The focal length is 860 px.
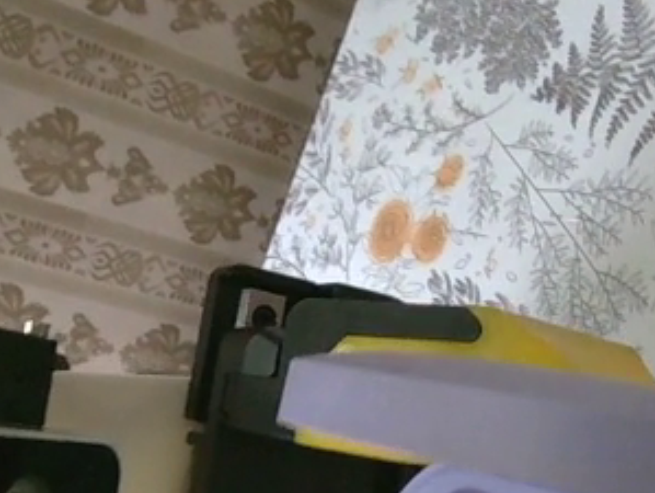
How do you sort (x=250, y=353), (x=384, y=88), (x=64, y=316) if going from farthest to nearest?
(x=64, y=316)
(x=384, y=88)
(x=250, y=353)

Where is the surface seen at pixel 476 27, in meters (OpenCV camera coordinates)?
(0.086, -0.126, 0.515)

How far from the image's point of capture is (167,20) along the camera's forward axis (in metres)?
0.67

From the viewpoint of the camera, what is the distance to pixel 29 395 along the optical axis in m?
0.14

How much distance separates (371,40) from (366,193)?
0.392ft

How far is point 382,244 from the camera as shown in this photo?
0.54 meters

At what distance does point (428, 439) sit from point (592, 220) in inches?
13.30

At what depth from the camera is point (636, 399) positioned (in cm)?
8.2

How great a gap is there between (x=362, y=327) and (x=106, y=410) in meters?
0.06

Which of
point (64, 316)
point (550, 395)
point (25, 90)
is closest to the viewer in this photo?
point (550, 395)

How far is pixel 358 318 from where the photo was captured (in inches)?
5.72

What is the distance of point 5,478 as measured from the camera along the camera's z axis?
126 millimetres

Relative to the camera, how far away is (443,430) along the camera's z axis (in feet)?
0.27

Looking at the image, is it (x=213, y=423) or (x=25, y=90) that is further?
(x=25, y=90)

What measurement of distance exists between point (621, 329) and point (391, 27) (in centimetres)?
30.3

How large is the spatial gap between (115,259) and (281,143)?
0.560 ft

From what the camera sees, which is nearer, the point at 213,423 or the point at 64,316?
the point at 213,423

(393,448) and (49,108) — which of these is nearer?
(393,448)

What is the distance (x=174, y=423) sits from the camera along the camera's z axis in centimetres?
17.3

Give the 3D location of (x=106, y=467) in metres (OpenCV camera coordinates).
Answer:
(-0.038, 0.038, 0.141)

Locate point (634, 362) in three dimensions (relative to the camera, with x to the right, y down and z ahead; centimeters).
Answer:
(4.8, 1.9, 13.7)

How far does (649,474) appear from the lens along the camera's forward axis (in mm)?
73

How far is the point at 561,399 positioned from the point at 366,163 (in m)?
0.50
